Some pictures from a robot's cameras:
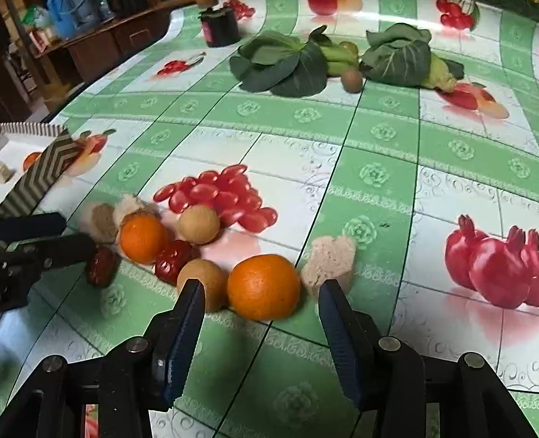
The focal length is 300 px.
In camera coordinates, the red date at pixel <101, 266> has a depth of 0.16 metres.
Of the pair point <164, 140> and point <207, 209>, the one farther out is point <164, 140>.
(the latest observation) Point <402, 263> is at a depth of 0.15 metres.
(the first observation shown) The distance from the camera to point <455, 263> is 0.15 metres.
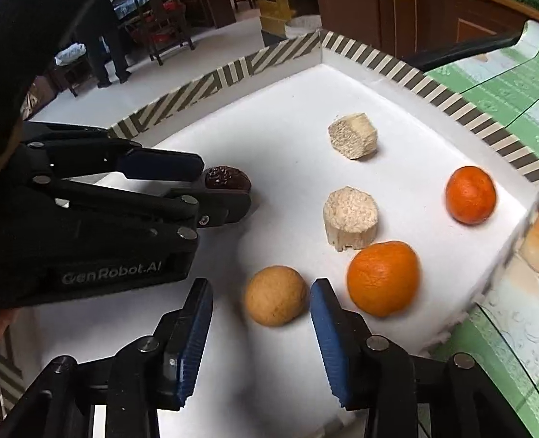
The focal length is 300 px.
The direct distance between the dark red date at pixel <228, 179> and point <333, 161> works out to 0.07 metres.
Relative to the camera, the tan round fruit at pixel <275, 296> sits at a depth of 0.12 metres.
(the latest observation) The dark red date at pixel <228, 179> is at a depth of 0.17 metres.
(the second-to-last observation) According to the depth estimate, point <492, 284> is 0.13 metres from the camera.
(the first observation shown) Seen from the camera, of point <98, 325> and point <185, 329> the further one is point <98, 325>.
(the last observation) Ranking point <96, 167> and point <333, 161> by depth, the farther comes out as point <333, 161>.
